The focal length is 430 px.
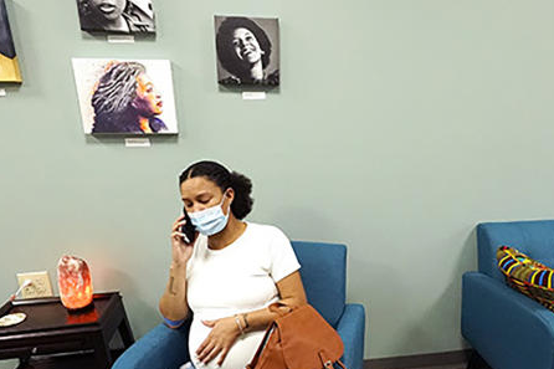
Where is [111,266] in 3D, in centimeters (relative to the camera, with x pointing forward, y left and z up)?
(209, 74, -40)

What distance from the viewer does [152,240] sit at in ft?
6.80

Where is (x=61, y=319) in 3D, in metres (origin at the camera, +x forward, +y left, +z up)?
(1.75, 0.82, -0.54)

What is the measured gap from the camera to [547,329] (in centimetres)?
138

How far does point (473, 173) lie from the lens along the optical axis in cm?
210

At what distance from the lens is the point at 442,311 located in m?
2.20

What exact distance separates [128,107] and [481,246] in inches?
69.8

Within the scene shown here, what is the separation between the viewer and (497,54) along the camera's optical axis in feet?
6.62

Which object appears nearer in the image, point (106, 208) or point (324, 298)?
point (324, 298)

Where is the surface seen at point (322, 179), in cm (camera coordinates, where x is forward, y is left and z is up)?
(206, -24, 1)

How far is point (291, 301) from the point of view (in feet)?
4.70

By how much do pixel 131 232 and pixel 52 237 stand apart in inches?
12.9

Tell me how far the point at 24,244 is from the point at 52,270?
16 centimetres

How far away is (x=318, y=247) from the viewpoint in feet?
5.83

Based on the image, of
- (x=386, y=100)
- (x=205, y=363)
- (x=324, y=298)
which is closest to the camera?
(x=205, y=363)

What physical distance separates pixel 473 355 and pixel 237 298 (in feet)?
4.86

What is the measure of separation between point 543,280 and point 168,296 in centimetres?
142

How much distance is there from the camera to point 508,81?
2.04m

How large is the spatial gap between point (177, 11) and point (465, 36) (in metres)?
1.27

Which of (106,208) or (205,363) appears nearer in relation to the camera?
(205,363)

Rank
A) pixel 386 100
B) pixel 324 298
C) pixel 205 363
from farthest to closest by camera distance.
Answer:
pixel 386 100 > pixel 324 298 > pixel 205 363

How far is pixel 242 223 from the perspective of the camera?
1.56 m
